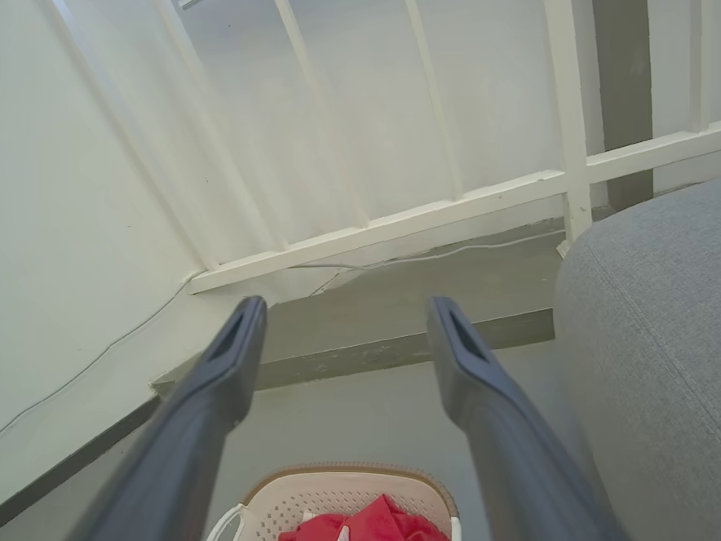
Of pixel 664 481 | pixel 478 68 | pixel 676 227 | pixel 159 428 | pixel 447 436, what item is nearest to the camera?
pixel 159 428

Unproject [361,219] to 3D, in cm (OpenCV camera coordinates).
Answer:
(0.2, -10.7, 84.6)

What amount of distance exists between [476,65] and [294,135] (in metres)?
0.45

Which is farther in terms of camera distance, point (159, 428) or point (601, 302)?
point (601, 302)

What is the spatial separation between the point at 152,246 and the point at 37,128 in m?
0.32

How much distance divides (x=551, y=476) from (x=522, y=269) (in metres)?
0.85

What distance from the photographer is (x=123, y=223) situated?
0.86 meters

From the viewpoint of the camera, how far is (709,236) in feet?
1.12

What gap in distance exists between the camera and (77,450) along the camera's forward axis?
886mm

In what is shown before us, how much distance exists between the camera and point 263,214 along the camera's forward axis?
34.02 inches

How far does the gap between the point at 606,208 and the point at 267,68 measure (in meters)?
0.86

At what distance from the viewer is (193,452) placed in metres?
0.07

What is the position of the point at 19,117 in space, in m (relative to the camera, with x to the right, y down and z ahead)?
(-0.664, -0.299, 0.709)

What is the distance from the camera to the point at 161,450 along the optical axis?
0.206ft

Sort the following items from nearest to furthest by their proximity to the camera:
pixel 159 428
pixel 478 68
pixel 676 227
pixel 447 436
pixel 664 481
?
pixel 159 428, pixel 664 481, pixel 676 227, pixel 447 436, pixel 478 68

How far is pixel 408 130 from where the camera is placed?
98.3 centimetres

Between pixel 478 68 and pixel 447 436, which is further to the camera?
pixel 478 68

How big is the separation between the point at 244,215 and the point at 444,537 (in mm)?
830

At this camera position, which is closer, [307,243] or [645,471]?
[645,471]

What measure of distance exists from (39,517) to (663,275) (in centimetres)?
118.7

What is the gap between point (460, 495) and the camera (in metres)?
0.56

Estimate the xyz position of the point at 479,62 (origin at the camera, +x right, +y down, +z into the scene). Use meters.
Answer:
(0.255, -0.449, 0.873)

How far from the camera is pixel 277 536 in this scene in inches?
20.80
